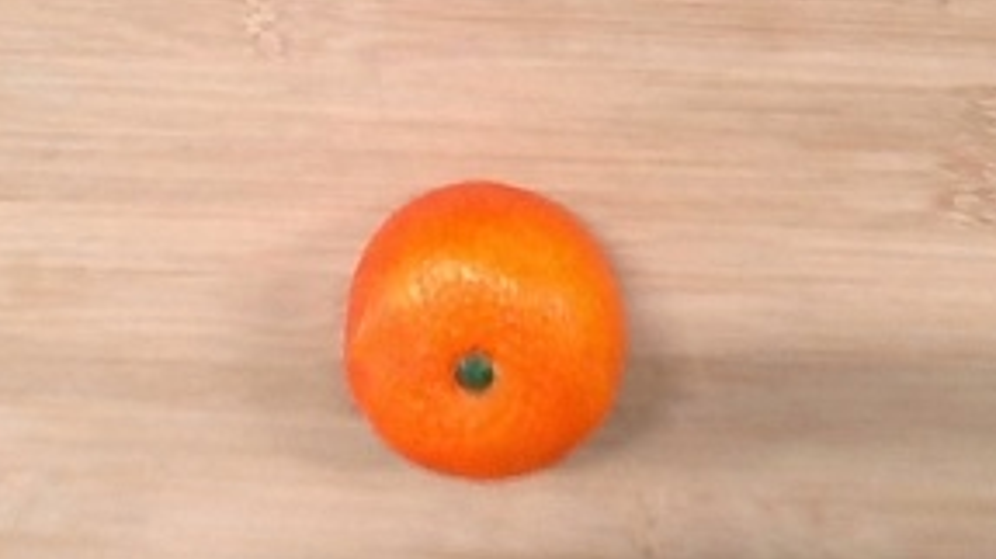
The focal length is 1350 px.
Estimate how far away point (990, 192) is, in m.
0.348
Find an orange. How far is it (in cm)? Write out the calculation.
Pixel: (487, 328)
Endpoints: (450, 474), (522, 187)
Size in pixels = √((522 − 450)² + (474 − 187)²) = 296 px
Real size ≈ 7.0 cm
Depth = focal length × real size / size in pixels = 1350 × 7.0 / 296 = 31.9 cm
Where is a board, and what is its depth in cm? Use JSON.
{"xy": [879, 171], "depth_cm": 34.8}
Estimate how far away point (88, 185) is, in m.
0.351
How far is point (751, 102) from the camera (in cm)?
34.5
